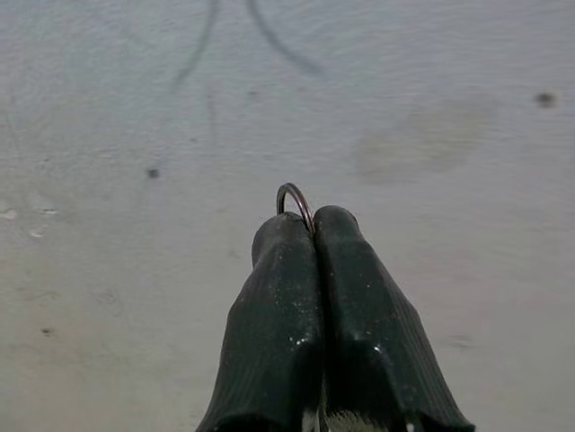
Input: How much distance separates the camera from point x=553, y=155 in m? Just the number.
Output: 0.194
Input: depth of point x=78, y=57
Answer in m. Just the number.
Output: 0.217
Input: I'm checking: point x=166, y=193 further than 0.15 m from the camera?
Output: Yep.
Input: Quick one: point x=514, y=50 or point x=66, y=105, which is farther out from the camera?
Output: point x=66, y=105
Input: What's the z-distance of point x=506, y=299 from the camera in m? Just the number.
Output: 0.244
